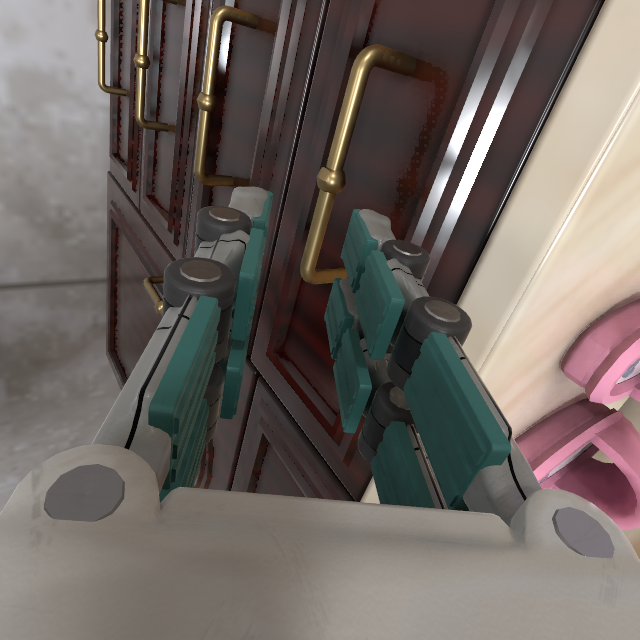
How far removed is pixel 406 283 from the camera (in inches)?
4.49

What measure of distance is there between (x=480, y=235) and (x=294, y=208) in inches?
6.00

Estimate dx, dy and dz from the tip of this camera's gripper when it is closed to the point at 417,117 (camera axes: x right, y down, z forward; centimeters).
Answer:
(5.5, -9.1, 7.3)

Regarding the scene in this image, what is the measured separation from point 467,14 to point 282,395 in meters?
0.276

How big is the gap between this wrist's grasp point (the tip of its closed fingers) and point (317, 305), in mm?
160

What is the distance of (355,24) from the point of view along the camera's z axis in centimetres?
23.9

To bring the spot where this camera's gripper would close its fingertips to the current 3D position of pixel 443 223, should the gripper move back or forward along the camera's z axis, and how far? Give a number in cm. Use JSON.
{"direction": "forward", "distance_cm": 6.4}

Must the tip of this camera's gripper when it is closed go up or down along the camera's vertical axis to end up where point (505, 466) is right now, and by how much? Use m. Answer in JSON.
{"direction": "down", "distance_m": 0.036}

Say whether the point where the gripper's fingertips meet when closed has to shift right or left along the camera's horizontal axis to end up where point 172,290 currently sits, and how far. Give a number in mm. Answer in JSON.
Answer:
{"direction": "left", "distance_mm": 24}

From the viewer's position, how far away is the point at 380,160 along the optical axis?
0.802ft

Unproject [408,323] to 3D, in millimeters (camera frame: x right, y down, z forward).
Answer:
(21, 1, 102)

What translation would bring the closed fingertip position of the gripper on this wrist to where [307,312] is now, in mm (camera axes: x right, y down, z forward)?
(-3, 6, 170)

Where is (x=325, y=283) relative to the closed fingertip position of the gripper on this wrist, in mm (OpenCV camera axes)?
(10, -14, 149)

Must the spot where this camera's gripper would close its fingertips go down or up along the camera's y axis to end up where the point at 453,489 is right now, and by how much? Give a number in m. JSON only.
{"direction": "down", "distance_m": 0.042}

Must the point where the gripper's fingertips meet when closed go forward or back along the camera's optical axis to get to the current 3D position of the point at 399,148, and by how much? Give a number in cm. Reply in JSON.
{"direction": "forward", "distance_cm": 8.4}

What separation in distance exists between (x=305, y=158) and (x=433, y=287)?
0.136 m

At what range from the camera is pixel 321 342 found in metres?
0.310

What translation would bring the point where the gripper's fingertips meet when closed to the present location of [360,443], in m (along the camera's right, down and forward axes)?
(0.018, 0.046, -0.023)

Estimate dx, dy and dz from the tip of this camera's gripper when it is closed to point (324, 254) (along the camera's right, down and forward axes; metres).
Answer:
(0.009, -0.033, 0.146)

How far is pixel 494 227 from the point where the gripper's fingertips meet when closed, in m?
0.096
